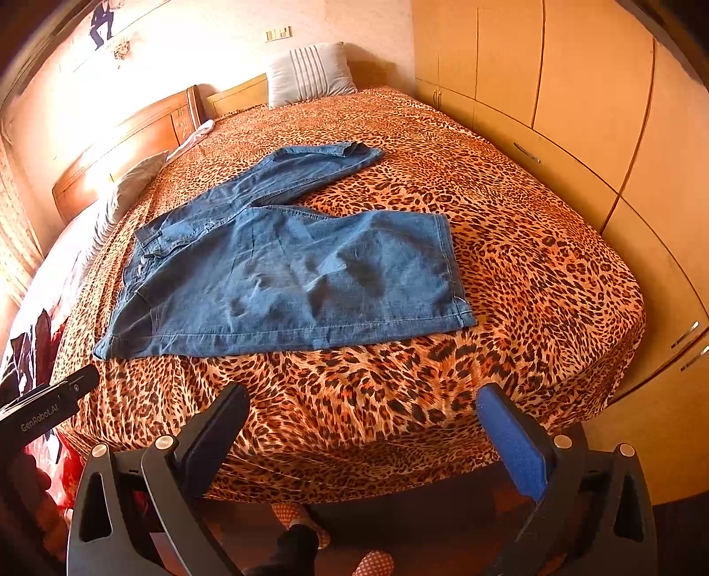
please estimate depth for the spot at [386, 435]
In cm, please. Around 24.2 centimetres.
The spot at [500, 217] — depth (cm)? Around 40.3 centimetres.
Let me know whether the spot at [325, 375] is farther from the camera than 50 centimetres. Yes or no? No.
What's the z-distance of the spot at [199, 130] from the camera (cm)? Around 106.0 centimetres.
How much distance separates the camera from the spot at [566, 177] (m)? Around 0.598 metres.
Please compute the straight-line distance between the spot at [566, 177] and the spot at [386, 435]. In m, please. Around 0.872 metres.
